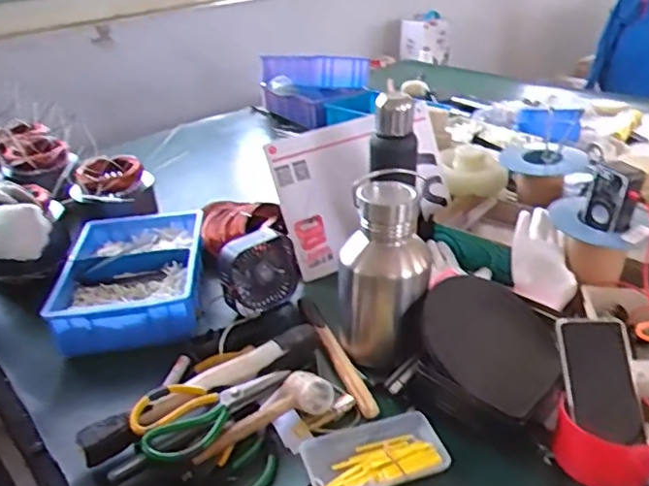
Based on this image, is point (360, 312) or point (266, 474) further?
point (360, 312)

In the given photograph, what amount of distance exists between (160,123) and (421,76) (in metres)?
1.21

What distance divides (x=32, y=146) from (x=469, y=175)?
3.301 feet

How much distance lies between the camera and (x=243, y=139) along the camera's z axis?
6.256 ft

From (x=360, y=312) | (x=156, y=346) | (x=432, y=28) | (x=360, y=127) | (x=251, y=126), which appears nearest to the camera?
(x=360, y=312)

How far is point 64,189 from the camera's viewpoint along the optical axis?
1.17 m

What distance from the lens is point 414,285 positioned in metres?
0.76

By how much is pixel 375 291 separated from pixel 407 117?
292 millimetres

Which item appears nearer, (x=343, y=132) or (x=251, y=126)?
(x=343, y=132)

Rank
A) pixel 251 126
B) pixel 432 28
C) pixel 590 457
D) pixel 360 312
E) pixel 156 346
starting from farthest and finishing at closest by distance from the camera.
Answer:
pixel 432 28
pixel 251 126
pixel 156 346
pixel 360 312
pixel 590 457

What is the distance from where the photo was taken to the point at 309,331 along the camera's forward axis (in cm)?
83.4

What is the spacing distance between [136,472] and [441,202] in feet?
2.37

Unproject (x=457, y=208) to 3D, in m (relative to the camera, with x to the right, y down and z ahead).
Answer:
(0.249, -0.065, 1.096)

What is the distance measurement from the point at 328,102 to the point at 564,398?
3.992 ft

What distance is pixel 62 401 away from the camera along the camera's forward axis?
0.86 m

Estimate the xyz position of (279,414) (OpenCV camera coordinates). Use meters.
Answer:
(-0.054, 0.208, 0.709)

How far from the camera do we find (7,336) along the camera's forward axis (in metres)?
0.93

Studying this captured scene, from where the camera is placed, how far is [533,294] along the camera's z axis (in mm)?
905

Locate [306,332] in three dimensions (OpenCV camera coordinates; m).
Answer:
(-0.026, 0.127, 0.829)

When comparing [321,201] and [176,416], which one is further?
[321,201]

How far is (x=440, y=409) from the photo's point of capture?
71.3cm

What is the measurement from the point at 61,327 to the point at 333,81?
108.5 centimetres

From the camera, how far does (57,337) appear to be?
864 millimetres
